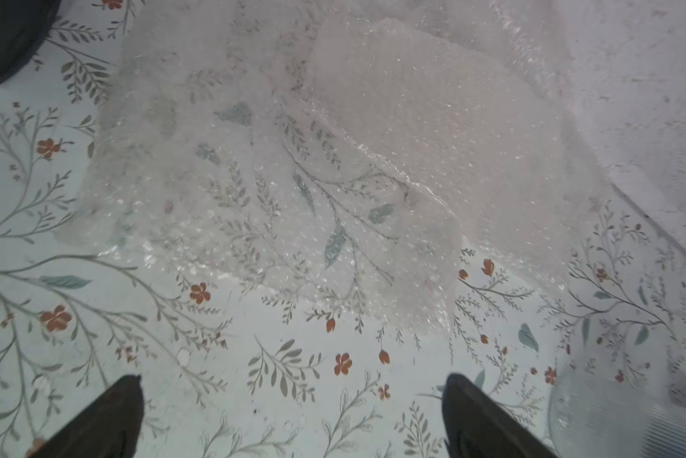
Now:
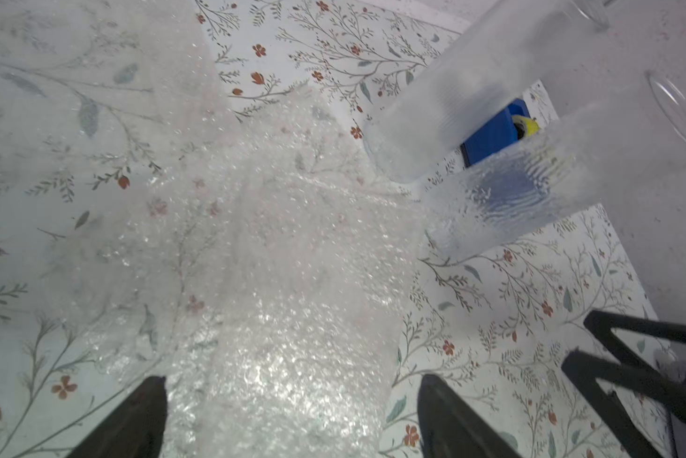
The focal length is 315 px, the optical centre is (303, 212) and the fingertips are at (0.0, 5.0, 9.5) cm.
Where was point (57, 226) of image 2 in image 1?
[267, 342]
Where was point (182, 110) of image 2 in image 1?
[413, 272]
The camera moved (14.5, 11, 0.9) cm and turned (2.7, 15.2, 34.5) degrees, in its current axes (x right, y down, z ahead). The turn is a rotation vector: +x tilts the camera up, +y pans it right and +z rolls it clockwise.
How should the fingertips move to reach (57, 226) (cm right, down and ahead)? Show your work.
Match in image 1: (267, 342)
Lens distortion: small
Corrected for the turn = (267, 342) rotated by (-2.7, -15.2, -34.5) degrees = (273, 386)
Shift in x = 273 - 57 = 216 px
Pixels from centre = 273 - 303 = -30 px
Depth = (focal length * move right - pixels from centre * move ahead) / shift = (315 * 14.5 - (-30) * 0.9) / 216 = (4567.5 - (-27)) / 216 = 4594.5 / 216 = 21.3 cm
Right of the camera = (x - centre x) * depth / focal length = (57 - 303) * 21.3 / 315 = -16.6 cm
Down from the camera = (y - centre y) * depth / focal length = (226 - 212) * 21.3 / 315 = 0.9 cm
Offset = (right, down, depth) - fingertips = (-16.6, 0.9, 21.3) - (0.0, 5.0, 9.5) = (-16.6, -4.1, 11.8) cm
If I closed now, would that point be between the fingertips? no
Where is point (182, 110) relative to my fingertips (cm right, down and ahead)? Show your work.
Match in image 1: (413, 272)
Lens distortion: small
Corrected for the turn = (413, 272) rotated by (-2.7, -15.2, -34.5) degrees = (348, 237)
Shift in x = 348 - 182 = 166 px
Pixels from centre = 348 - 303 = 45 px
Depth = (focal length * move right - pixels from centre * move ahead) / shift = (315 * 14.5 - 45 * 0.9) / 166 = (4567.5 - 40.5) / 166 = 4527 / 166 = 27.3 cm
Right of the camera ≈ -10.4 cm
Down from the camera ≈ -8.3 cm
Offset = (right, down, depth) - fingertips = (-10.4, -8.3, 27.3) - (0.0, 5.0, 9.5) = (-10.4, -13.3, 17.8) cm
If I closed now, would that point be between the fingertips? no
